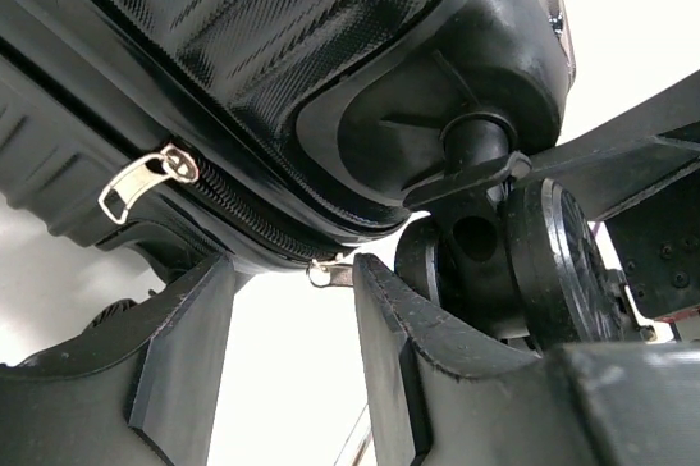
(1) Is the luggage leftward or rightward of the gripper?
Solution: Left
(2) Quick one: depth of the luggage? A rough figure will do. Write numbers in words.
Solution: One hundred thirty-nine millimetres
